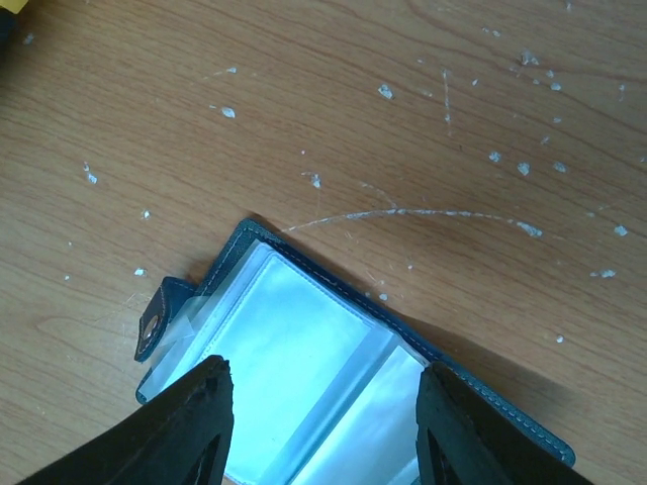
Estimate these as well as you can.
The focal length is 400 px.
Point [88, 309] vs point [512, 307]: how much deeper into the scene is the first (centimeters)?
=> 2.6cm
Give me the depth of point [205, 109].
A. 8.4cm
B. 17.4cm
C. 4.1cm
=> B. 17.4cm
What distance separates point [114, 223] from the camera?
A. 37.8cm
B. 18.4cm
C. 9.0cm
D. 77.6cm
=> B. 18.4cm
From the camera, how far is point [438, 322]?
A. 10.7cm
B. 16.8cm
C. 26.6cm
=> B. 16.8cm
From the camera, how far is point [269, 421]?
A. 24.3cm
B. 16.8cm
=> B. 16.8cm
How far into the scene is point [536, 355], counting from the camera?
A. 28.4cm
B. 16.4cm
C. 49.2cm
D. 85.2cm
=> B. 16.4cm
In the actual world, point [205, 109] is how far from point [512, 307]?
A. 10.3cm
B. 23.8cm
C. 15.7cm
D. 36.2cm
=> C. 15.7cm
